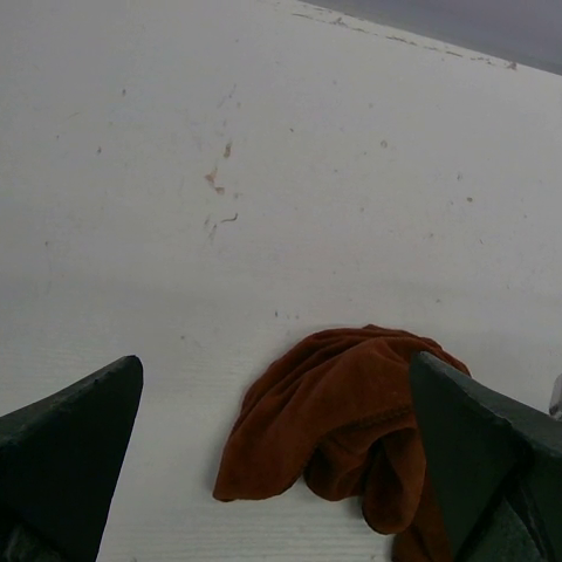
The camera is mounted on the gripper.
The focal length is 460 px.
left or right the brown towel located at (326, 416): Right
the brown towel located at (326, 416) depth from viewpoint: 11.7 inches
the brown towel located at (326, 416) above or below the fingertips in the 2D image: Below
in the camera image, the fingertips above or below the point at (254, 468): Above
